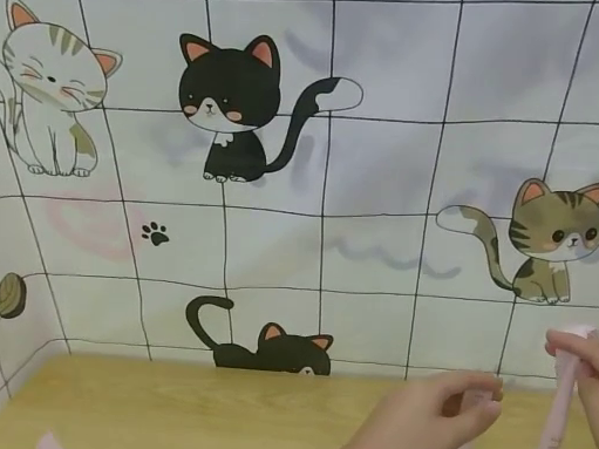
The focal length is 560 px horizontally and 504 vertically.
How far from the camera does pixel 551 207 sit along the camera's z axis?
0.612 m

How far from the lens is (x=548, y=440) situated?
35.7cm

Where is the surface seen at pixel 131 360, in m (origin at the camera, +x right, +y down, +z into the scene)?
(-0.236, 0.213, 0.775)

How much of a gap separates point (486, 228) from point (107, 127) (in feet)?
1.424

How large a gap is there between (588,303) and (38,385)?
2.312ft

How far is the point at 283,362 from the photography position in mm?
746

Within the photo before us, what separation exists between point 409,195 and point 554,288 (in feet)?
0.720

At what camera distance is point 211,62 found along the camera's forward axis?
0.586 m

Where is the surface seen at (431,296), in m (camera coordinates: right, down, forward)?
(0.163, 0.099, 0.676)

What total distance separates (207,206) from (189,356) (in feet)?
0.875

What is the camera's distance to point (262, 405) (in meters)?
0.688

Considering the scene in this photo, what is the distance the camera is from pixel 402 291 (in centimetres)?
67.8

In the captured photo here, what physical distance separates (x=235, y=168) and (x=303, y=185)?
0.258 ft

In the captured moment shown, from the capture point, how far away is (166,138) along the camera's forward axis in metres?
0.625

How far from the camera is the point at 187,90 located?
599 millimetres

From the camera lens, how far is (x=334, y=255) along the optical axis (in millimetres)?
670

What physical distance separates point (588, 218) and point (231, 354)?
0.485 m

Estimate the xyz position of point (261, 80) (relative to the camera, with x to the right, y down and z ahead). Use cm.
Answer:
(-3.8, -16.1, 59.3)
